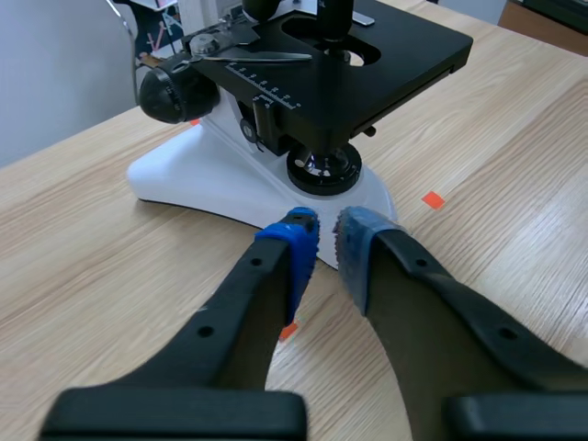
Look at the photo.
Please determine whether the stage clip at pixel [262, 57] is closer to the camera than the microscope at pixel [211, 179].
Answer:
yes
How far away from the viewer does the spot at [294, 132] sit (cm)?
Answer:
19.7 cm
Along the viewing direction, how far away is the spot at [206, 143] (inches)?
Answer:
14.1 in
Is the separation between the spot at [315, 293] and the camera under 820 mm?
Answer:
yes
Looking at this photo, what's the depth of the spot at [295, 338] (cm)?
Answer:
30.6 cm
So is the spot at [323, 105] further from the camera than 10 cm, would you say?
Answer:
yes
